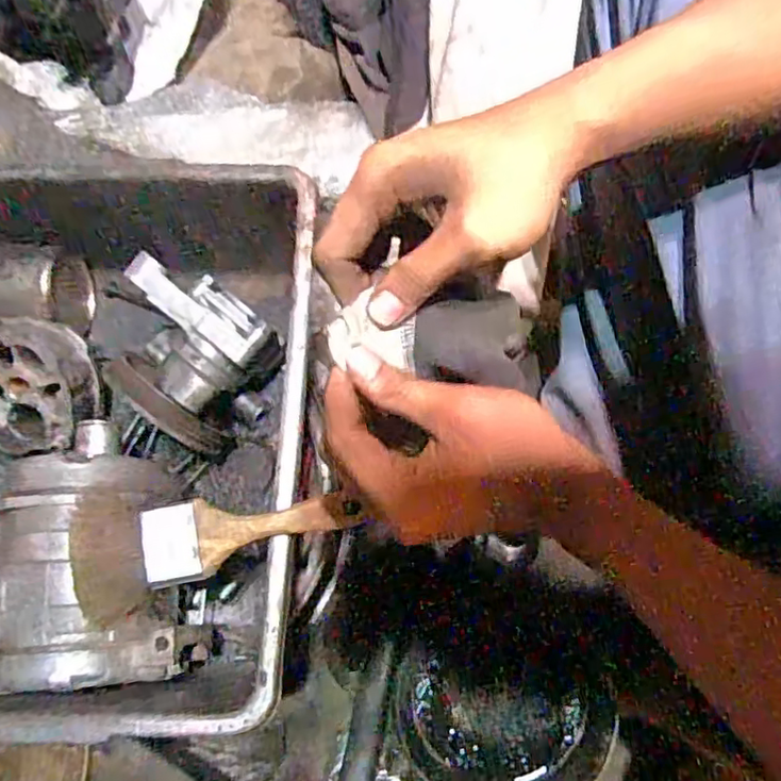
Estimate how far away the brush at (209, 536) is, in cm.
40.5
